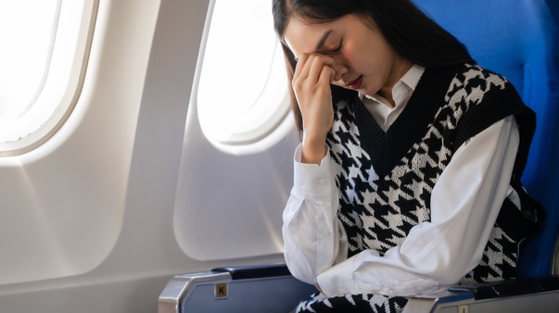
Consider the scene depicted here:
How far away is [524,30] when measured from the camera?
2.59 metres

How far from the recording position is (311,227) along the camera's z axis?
2506 millimetres

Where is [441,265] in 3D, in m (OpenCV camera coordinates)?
(0.40, 0.27, 2.18)

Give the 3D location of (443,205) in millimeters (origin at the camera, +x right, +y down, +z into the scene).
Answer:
(415, 123, 2228)

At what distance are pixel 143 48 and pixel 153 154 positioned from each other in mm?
381

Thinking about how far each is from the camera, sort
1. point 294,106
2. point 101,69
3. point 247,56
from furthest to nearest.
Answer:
1. point 247,56
2. point 101,69
3. point 294,106

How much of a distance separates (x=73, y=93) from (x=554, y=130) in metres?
1.63

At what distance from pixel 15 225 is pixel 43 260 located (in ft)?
0.52

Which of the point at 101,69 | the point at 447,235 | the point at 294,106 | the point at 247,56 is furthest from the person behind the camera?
the point at 247,56

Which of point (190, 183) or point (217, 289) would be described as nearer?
point (217, 289)

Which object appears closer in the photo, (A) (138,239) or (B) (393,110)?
(B) (393,110)

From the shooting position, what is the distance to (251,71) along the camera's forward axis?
3871 mm

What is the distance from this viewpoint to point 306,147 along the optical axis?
246 centimetres

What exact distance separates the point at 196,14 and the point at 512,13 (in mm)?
1085

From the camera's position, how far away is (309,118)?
2.46 metres

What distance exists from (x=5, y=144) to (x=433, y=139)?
58.3 inches

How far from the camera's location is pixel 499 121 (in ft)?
7.27

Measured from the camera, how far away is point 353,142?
8.49 feet

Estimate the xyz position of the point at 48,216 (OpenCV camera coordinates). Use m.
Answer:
(-0.79, 0.20, 3.01)

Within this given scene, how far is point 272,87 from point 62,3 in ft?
3.37

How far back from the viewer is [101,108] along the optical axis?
3.09 metres

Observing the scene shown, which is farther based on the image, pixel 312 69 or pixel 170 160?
pixel 170 160

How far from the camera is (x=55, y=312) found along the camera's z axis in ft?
9.72
